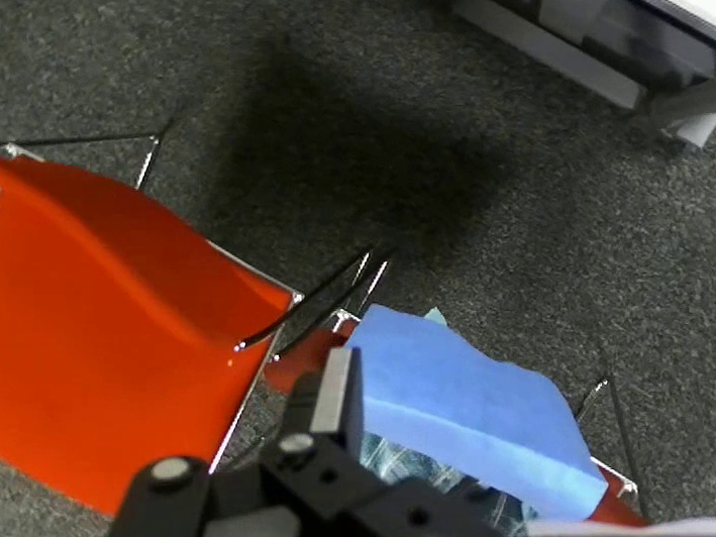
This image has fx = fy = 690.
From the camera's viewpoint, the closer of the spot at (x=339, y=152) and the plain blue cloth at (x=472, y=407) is the plain blue cloth at (x=472, y=407).
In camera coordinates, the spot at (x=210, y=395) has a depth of 37.7in.
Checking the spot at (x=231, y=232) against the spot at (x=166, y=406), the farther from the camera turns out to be the spot at (x=231, y=232).
